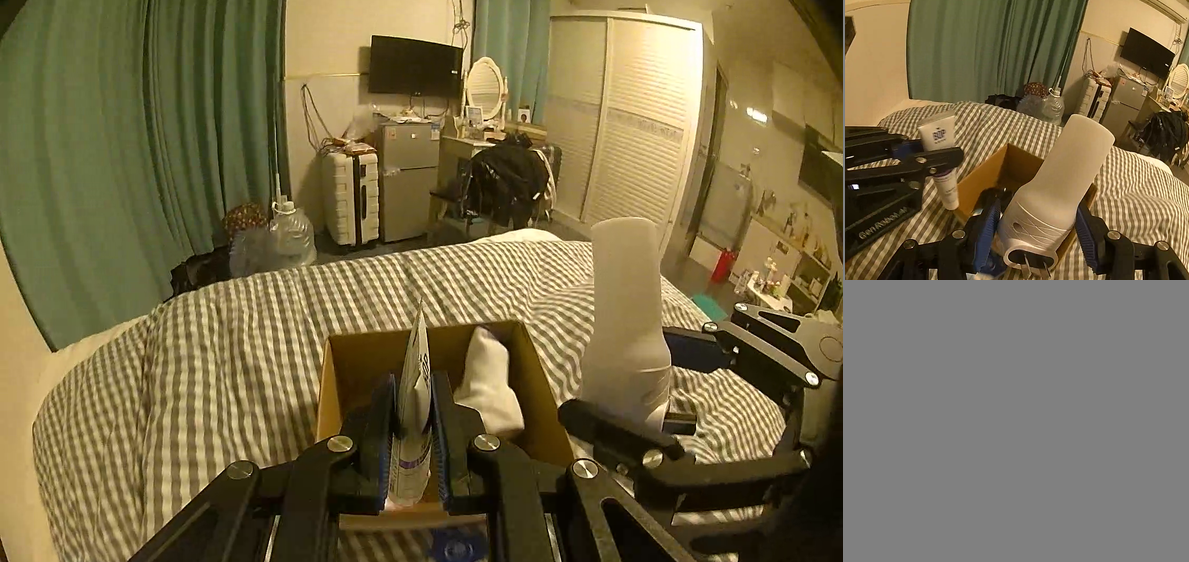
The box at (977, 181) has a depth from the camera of 13.7 inches.
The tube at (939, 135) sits 5.2 inches from the camera.
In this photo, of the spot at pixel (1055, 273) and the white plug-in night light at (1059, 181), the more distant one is the spot at pixel (1055, 273).
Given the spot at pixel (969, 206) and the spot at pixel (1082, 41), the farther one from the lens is the spot at pixel (1082, 41).
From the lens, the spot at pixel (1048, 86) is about 92.6 inches away.
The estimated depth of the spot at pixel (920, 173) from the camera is 3.9 inches.
